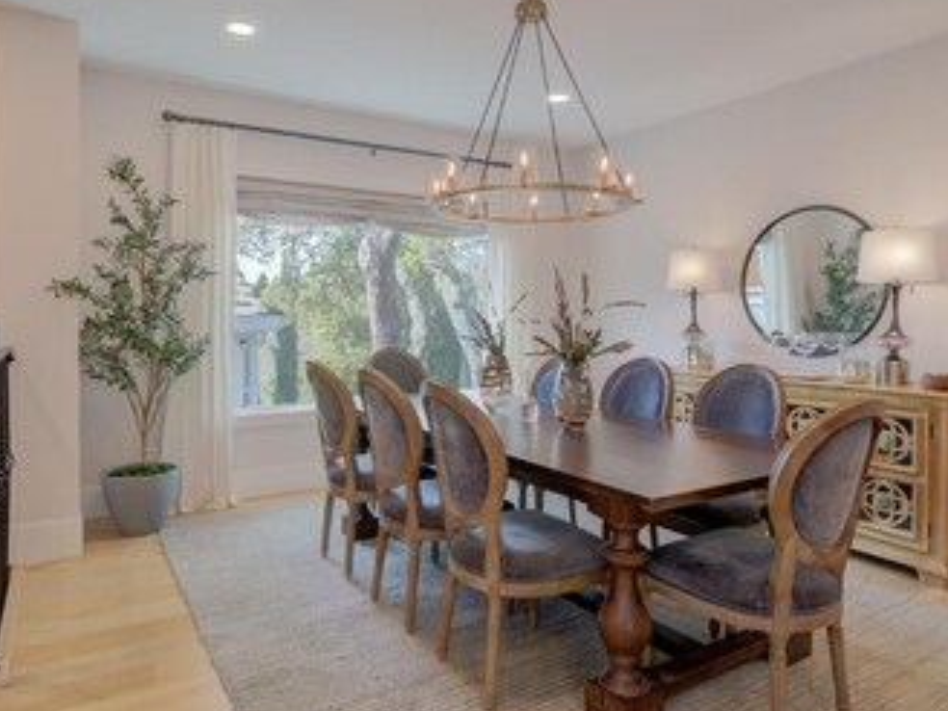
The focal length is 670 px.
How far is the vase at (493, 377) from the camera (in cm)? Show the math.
Edges: (499, 351), (492, 411)
Real size ≈ 30.4 cm
Apparent size = √((499 - 492)² + (411 - 351)²) = 60 px
Depth = focal length · real size / apparent size = 670 · 30.4 / 60 = 339.5 cm
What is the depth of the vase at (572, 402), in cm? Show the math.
Edges: (573, 365), (573, 430)
Real size ≈ 27.6 cm
Apparent size = 430 - 365 = 65 px
Depth = focal length · real size / apparent size = 670 · 27.6 / 65 = 284.5 cm
